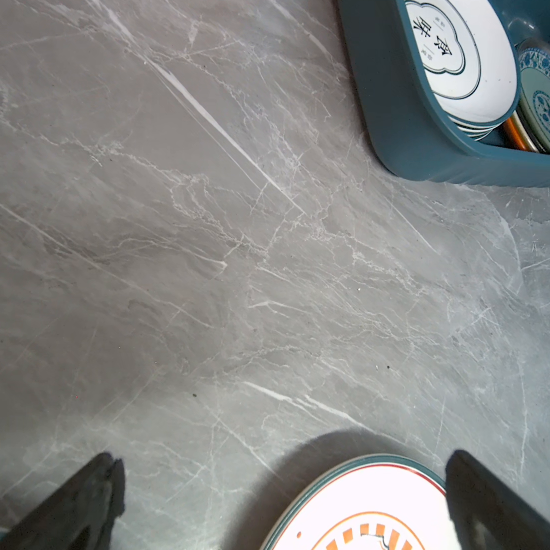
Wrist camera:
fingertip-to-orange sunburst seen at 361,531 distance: 14.8 cm
